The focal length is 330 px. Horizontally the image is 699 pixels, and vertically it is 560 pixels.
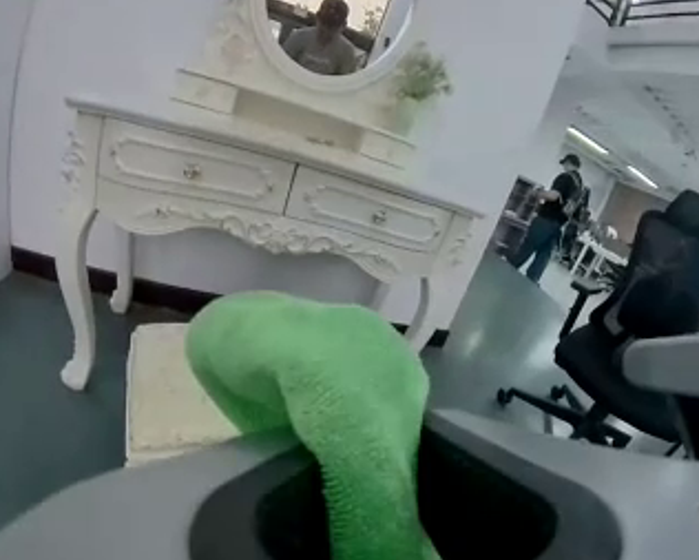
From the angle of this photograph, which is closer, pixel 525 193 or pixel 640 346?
pixel 640 346

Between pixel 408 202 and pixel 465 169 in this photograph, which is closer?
pixel 408 202

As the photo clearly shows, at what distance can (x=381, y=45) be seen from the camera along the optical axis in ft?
3.184

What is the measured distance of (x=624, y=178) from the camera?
201.89 inches

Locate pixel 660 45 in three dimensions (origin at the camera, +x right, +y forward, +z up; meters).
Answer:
(2.887, 1.876, 2.188)

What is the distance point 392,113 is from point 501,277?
245.1 centimetres

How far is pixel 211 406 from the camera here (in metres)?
0.482

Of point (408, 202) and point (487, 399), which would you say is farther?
point (487, 399)

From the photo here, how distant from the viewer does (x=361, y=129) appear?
3.136 feet

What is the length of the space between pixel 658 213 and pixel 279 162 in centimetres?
159.2

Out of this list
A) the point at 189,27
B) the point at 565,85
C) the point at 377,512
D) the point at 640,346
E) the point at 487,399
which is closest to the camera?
the point at 377,512

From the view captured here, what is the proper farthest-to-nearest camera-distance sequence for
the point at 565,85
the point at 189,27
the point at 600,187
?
the point at 600,187, the point at 565,85, the point at 189,27

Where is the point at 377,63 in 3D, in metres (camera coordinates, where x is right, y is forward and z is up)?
(0.076, 0.960, 0.710)

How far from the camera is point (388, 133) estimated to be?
0.962 meters

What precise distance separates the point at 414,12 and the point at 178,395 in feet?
4.055

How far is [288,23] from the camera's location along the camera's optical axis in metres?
0.881

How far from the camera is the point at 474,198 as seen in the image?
50.53 inches

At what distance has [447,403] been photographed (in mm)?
1297

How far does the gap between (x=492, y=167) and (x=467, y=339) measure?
3.258ft

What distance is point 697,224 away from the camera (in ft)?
3.116

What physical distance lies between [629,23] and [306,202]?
4439 mm

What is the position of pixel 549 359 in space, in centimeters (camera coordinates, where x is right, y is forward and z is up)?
(123.2, 184.8, -52.5)

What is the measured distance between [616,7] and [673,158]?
3.071 m
